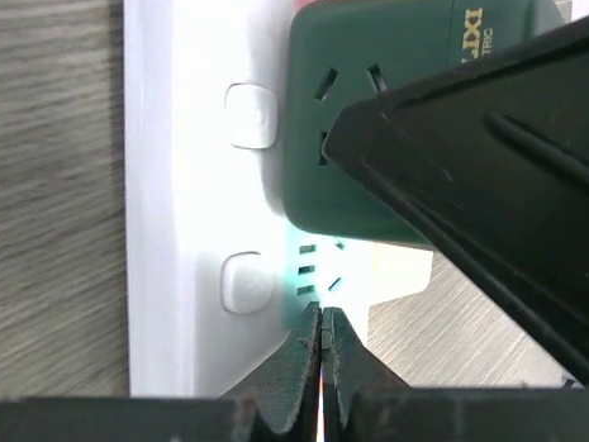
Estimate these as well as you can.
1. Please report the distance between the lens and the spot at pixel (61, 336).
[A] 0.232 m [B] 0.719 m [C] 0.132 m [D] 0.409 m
[C]
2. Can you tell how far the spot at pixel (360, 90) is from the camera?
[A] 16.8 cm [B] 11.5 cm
[B]
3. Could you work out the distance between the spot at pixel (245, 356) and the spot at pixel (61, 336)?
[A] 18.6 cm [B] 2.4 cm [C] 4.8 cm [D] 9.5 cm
[C]
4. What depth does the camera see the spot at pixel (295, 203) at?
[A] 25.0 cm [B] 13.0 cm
[B]
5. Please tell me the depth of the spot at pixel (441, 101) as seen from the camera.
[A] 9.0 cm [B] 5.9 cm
[A]
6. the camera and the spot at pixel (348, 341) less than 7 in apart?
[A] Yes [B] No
[A]
